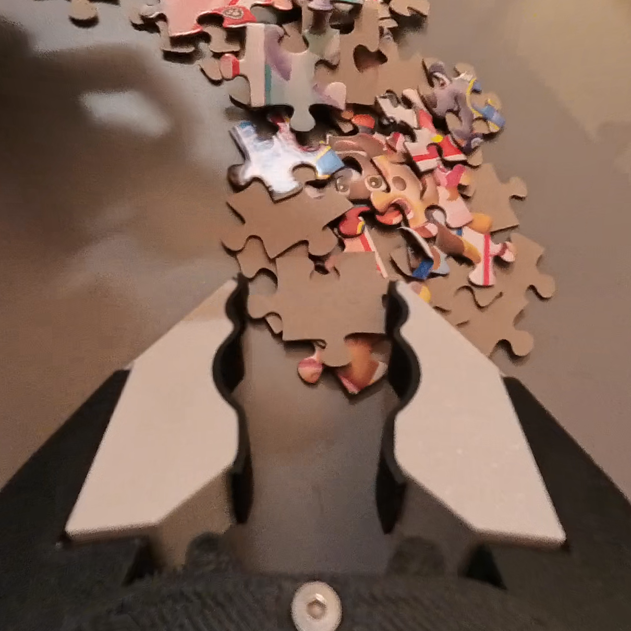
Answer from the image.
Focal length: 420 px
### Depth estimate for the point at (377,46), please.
19 cm

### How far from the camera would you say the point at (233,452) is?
7 cm

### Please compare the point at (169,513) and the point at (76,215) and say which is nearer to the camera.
the point at (169,513)

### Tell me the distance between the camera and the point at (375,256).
16 cm

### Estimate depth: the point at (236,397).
14 cm

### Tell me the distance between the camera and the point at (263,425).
14 cm

